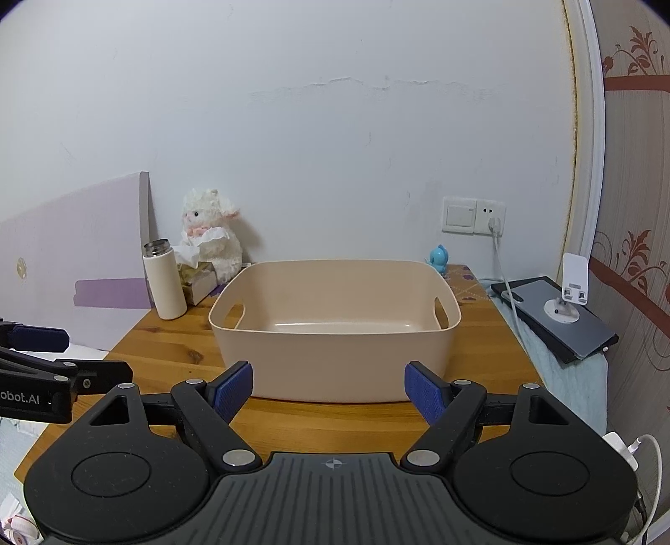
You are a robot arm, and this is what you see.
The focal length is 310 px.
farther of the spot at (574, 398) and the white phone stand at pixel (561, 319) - the white phone stand at pixel (561, 319)
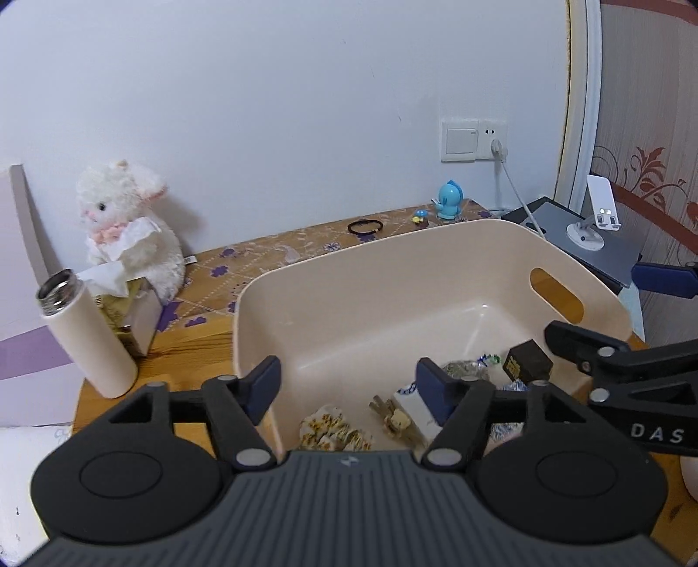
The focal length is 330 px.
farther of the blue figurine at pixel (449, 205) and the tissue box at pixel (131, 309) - the blue figurine
